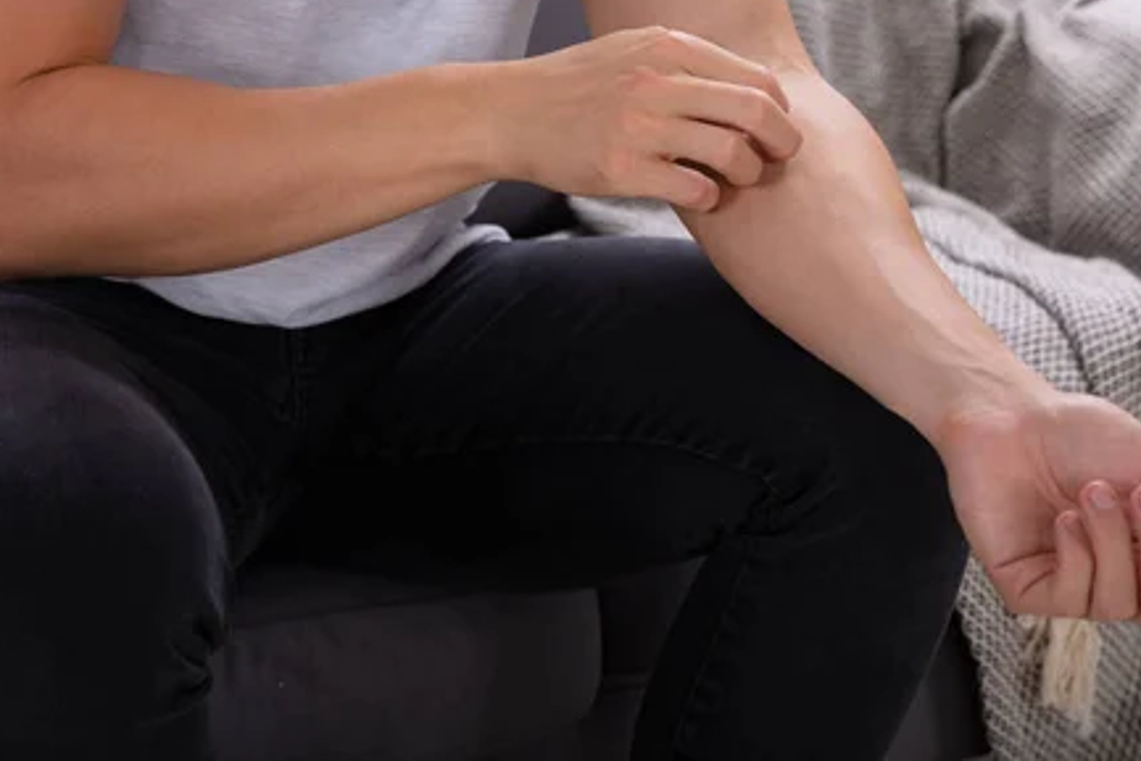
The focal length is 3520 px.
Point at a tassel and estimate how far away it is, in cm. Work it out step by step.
Location: (1065, 664)
Edges: (1052, 620), (1084, 733)
Span in the image = sqrt((1084 - 1052)^2 + (733 - 620)^2) = 117 px
True span: about 7.0 cm
Distance from the camera = focal length * true span / span in the image = 3520 * 7.0 / 117 = 210.6 cm
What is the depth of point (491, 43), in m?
1.876
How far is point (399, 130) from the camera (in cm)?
168.9
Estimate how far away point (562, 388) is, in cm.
177.3
